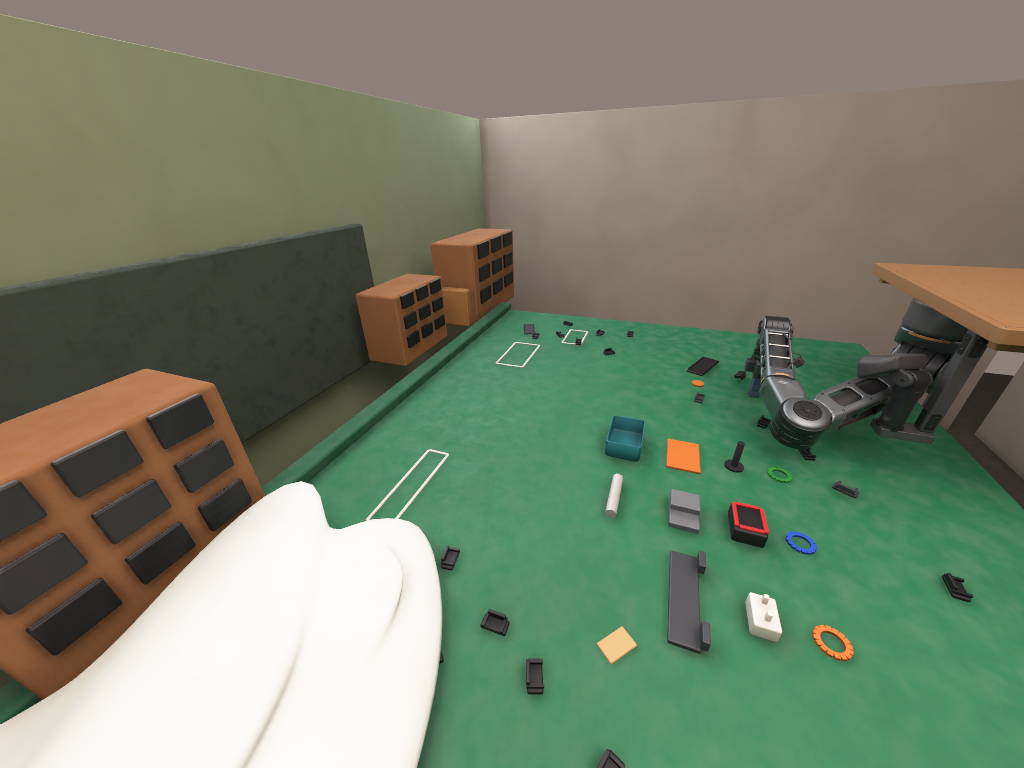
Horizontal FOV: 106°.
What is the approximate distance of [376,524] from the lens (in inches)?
30.49

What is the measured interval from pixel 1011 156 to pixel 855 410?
6.481ft

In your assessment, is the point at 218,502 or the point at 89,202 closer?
the point at 218,502

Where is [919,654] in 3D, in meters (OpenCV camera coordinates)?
(0.633, 0.420, 0.604)

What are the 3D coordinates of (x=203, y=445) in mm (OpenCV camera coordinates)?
(-557, 111, 702)

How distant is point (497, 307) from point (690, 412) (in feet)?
3.819

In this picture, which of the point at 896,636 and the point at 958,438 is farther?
the point at 958,438

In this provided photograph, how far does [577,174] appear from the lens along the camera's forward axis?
2.385 meters

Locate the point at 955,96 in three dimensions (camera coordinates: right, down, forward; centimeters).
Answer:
(195.7, -126.9, 171.5)

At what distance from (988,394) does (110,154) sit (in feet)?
14.973

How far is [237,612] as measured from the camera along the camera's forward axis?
22.13 inches

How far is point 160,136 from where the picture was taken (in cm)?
97.3

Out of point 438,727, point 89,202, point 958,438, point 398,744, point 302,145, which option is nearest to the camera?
point 398,744

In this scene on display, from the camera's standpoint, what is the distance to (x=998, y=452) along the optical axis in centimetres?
210.4

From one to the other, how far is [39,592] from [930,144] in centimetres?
320.3

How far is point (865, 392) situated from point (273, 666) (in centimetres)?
128.1

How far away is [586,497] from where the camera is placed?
35.69 inches

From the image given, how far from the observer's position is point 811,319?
2299mm

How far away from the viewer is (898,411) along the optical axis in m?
0.872

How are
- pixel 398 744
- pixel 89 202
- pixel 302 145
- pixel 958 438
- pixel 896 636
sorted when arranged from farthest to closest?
1. pixel 958 438
2. pixel 302 145
3. pixel 89 202
4. pixel 896 636
5. pixel 398 744

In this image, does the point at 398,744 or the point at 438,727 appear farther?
the point at 438,727

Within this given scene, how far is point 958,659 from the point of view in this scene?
1.957 ft

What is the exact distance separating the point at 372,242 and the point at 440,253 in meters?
0.299
